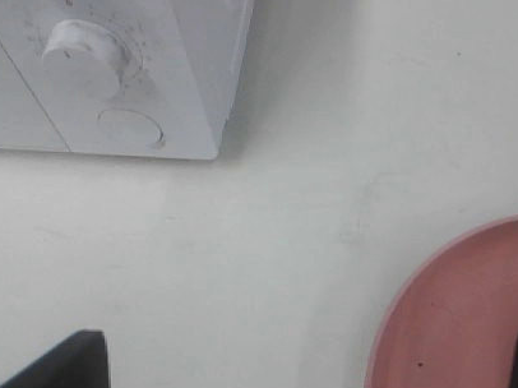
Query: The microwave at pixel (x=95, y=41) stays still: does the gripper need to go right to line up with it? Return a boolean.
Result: False
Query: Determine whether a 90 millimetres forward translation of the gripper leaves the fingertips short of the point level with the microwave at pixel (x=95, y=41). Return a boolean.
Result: True
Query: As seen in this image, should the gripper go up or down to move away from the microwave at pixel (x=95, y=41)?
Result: Down.
